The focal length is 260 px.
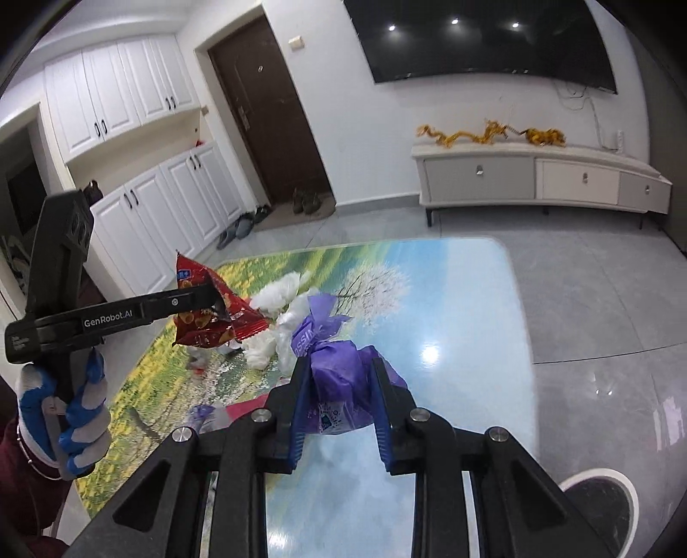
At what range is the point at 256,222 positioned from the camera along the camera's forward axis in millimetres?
2334

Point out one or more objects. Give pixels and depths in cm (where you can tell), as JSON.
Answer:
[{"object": "round white-rimmed bin", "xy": [601, 502]}, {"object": "crumpled purple plastic bag", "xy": [339, 369], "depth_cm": 12.4}, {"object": "glossy landscape-print table", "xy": [464, 318], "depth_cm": 25.4}]

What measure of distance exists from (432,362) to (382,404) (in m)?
0.157

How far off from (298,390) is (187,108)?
272.0 cm

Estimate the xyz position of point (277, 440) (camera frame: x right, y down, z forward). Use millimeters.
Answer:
(-19, 45, 74)

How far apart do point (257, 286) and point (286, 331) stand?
0.584ft

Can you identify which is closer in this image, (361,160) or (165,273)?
(361,160)

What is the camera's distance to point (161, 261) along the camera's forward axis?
164.5 centimetres

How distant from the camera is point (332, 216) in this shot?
1887 millimetres

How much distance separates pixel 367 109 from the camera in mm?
1244

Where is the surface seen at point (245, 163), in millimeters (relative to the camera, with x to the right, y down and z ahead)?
(-917, -1332, 2237)

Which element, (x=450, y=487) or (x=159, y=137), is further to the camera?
(x=159, y=137)

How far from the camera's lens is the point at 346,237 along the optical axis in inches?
60.26

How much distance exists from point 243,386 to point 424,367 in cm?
19.8

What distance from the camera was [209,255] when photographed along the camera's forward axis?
6.882 feet

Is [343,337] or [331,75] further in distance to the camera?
[331,75]

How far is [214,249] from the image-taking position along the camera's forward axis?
215.3 cm

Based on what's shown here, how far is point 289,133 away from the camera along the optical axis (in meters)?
2.041
